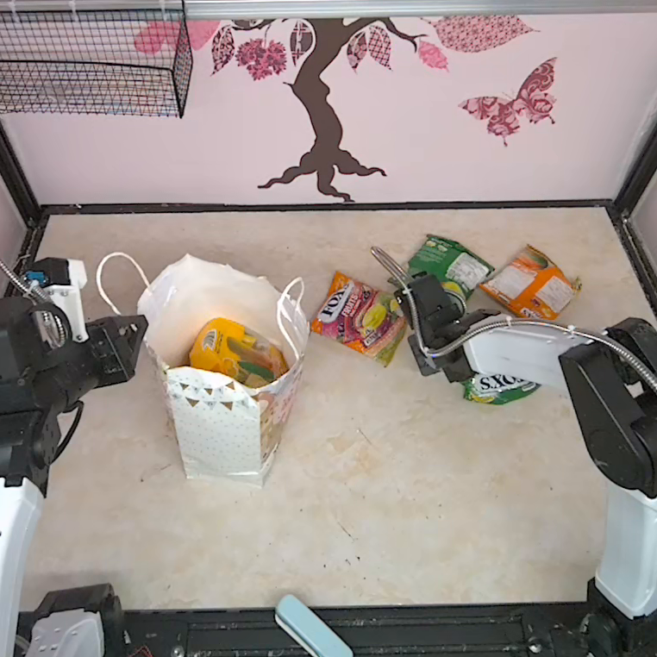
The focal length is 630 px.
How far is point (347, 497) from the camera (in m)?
0.875
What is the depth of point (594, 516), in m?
0.869
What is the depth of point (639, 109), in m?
1.146
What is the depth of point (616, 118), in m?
1.169
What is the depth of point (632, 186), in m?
1.222
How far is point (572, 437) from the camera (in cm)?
93.3
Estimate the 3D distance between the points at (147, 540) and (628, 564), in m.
0.584
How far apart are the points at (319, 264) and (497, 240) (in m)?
0.342
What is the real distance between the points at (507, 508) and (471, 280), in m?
0.380
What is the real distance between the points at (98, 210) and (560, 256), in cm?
88.5
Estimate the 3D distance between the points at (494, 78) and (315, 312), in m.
0.507
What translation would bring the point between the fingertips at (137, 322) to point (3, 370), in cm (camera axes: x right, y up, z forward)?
-5.8, -2.2, -21.4
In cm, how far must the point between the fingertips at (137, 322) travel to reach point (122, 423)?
27.1
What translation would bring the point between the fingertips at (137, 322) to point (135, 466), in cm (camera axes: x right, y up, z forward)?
-4.4, -22.3, 15.6
